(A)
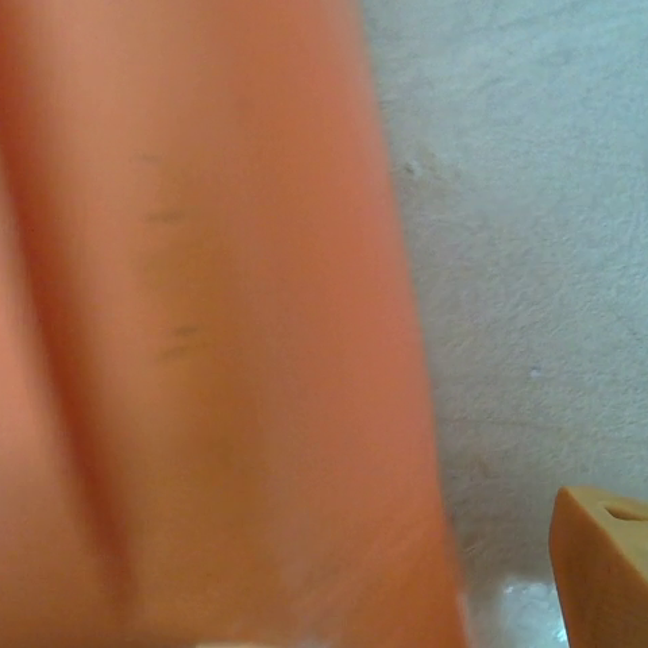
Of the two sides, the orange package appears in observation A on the left.
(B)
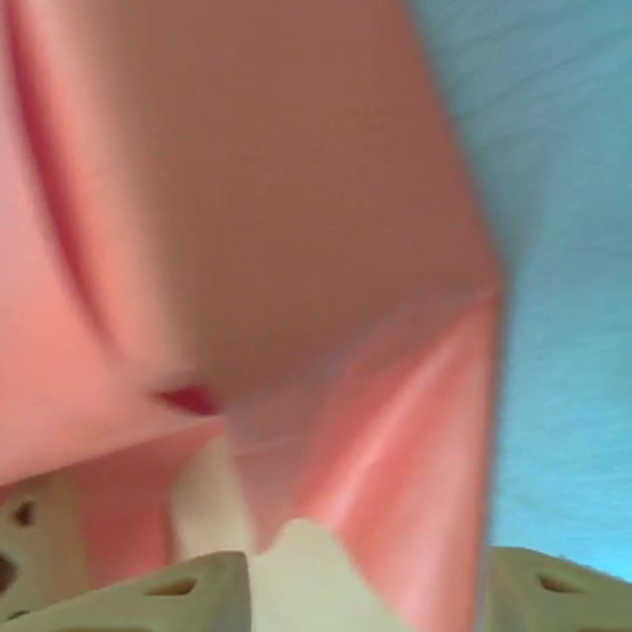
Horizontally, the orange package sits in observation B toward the left.
